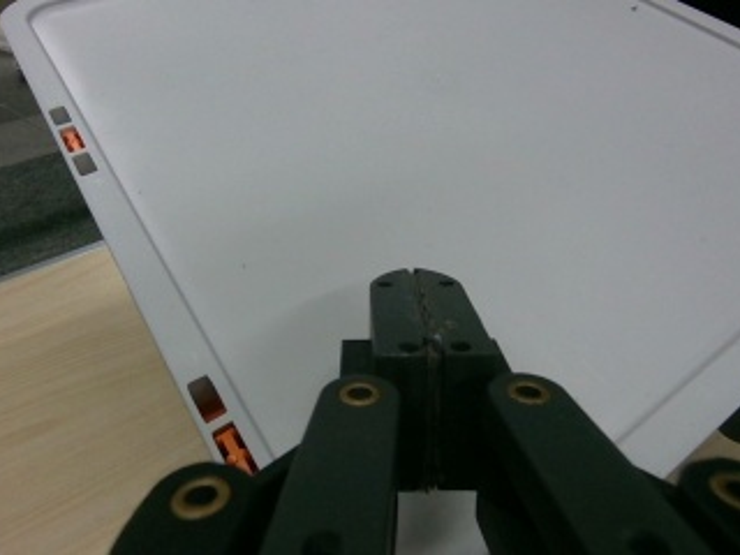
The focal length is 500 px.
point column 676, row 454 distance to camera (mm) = 88
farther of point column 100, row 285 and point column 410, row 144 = point column 100, row 285
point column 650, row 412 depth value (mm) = 94
